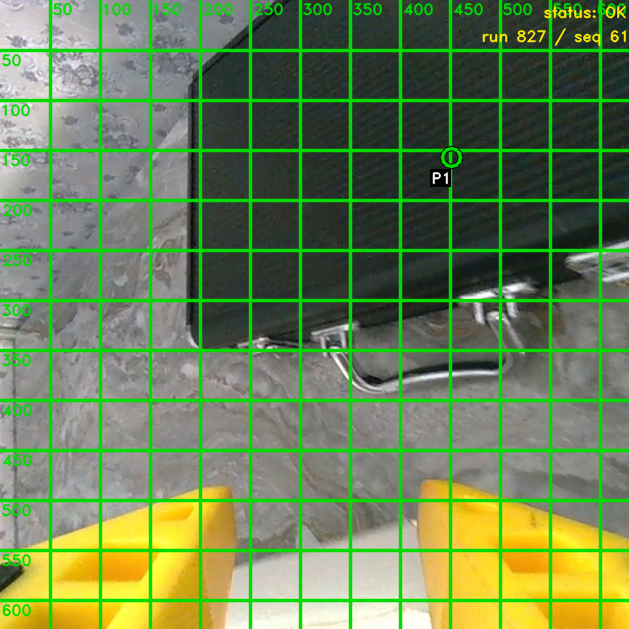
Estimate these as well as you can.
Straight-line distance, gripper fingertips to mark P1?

16.1 centimeters

